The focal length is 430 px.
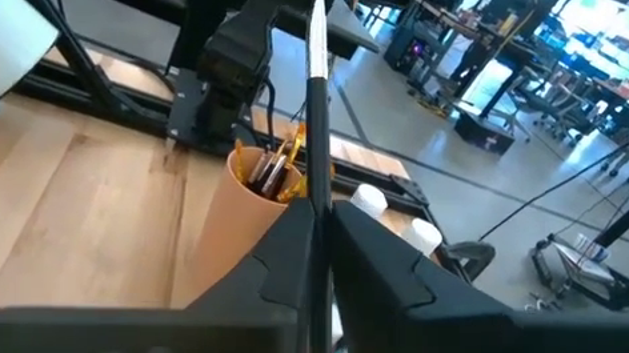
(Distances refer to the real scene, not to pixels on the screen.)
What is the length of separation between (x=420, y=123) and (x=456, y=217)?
1505 mm

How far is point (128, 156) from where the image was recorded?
503 mm

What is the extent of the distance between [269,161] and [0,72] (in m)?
0.27

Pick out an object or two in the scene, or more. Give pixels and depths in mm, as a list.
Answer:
- thin dark brush [317, 79]: 118 mm

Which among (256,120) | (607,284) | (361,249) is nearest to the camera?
(361,249)

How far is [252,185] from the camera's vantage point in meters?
0.40

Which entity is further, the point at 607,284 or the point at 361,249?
the point at 607,284

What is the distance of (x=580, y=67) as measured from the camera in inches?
192.17

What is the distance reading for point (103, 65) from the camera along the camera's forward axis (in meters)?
0.63

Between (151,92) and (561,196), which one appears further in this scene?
(561,196)

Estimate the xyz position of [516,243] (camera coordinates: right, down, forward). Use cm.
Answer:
(137.9, 45.4, 306.0)

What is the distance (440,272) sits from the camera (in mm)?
68

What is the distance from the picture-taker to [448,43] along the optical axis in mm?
4684

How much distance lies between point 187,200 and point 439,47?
15.545ft

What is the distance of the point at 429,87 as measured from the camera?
4.81 metres

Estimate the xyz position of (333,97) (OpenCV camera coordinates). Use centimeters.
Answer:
(15.7, -66.3, 363.1)

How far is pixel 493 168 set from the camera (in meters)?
4.12

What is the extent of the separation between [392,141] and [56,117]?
314.2 centimetres
